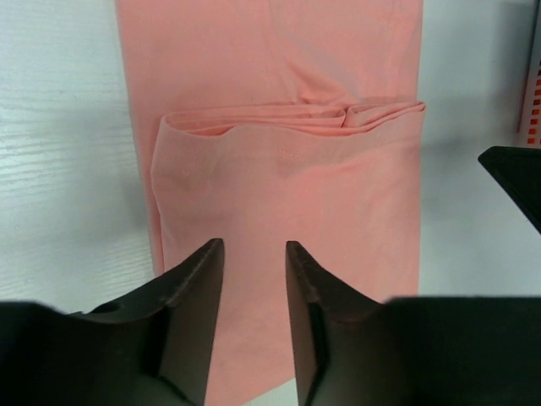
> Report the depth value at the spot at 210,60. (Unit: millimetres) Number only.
193
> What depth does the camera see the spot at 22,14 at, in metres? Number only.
0.155
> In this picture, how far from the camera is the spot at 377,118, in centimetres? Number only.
26.2
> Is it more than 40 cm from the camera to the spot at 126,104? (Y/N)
N
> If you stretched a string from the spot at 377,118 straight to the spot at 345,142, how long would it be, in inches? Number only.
1.5
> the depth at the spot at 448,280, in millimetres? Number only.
365
